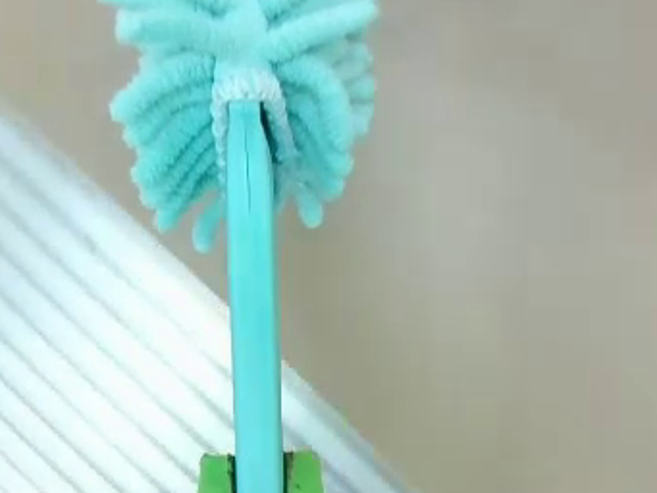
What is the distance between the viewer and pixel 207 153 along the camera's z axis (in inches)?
5.80

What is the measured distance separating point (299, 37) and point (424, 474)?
0.34 m

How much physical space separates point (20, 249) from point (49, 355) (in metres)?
0.09

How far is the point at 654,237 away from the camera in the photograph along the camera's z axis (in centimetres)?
38.3

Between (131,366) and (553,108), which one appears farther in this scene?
(131,366)

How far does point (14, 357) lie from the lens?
0.55m

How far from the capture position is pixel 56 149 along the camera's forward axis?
40.4 cm

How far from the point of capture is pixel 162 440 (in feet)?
1.83

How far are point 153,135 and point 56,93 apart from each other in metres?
0.30

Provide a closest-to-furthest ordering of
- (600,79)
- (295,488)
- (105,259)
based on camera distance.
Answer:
1. (295,488)
2. (600,79)
3. (105,259)

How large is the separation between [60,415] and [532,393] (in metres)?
0.38

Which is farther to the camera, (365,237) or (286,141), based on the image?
(365,237)

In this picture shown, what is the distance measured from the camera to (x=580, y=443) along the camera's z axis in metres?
0.41

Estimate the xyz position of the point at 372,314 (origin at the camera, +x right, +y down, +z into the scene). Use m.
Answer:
(0.026, 0.039, 0.406)

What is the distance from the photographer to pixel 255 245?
0.13 m

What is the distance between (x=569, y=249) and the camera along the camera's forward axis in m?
0.39

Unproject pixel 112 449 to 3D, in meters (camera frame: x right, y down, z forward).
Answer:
(-0.180, 0.172, 0.558)

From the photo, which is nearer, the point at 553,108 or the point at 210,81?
the point at 210,81

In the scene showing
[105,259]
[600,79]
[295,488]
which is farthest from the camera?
[105,259]

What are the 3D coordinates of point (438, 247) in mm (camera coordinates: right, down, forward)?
(63, 0, 397)

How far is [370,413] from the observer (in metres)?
0.41

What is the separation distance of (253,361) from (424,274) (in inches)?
11.06

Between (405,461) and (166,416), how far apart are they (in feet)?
0.74
